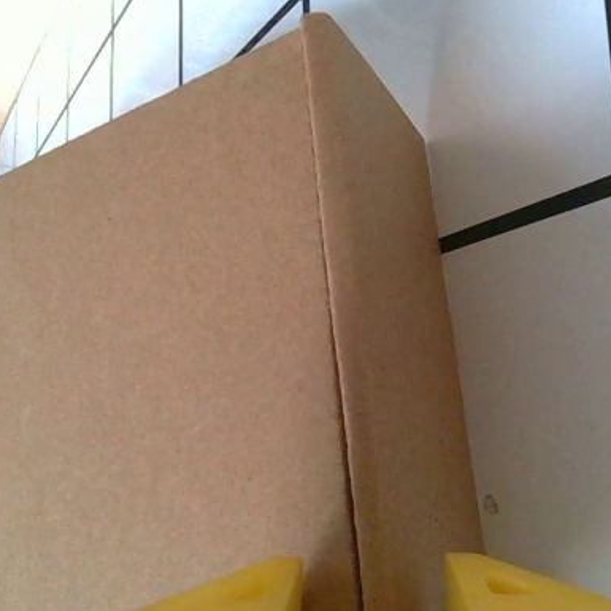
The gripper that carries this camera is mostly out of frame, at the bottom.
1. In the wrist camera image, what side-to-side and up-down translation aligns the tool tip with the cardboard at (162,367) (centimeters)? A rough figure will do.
The move is 4 centimeters left and 2 centimeters up.
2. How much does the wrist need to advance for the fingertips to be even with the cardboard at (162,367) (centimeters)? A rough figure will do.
About 3 centimeters.
